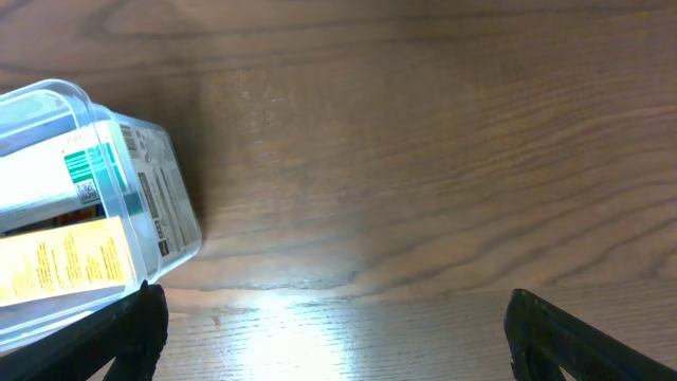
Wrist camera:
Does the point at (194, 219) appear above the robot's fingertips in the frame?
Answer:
Yes
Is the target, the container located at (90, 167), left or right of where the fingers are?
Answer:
Left
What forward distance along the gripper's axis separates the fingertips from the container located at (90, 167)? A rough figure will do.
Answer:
10 cm
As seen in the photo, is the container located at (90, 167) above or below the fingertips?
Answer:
Above
